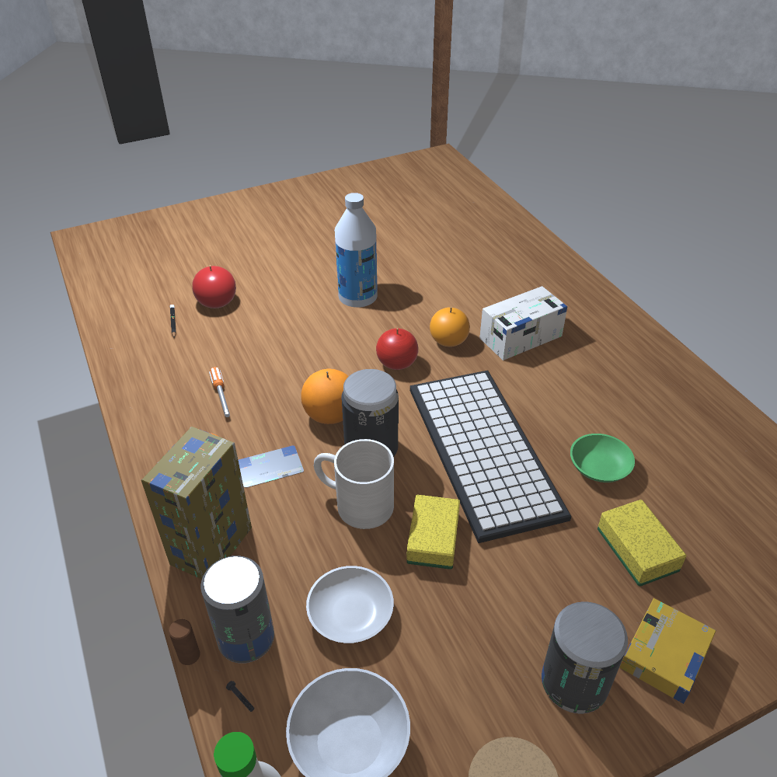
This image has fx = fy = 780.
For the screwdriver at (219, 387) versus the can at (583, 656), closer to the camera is the can.
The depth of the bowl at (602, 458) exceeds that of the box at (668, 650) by 24 centimeters.
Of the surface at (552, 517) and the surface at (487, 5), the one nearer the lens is the surface at (552, 517).
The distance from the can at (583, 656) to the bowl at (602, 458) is 39 centimeters.
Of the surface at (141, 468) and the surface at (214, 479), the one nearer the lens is the surface at (214, 479).
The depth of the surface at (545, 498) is 104 centimeters.
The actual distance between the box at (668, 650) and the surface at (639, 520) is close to 18 centimeters.
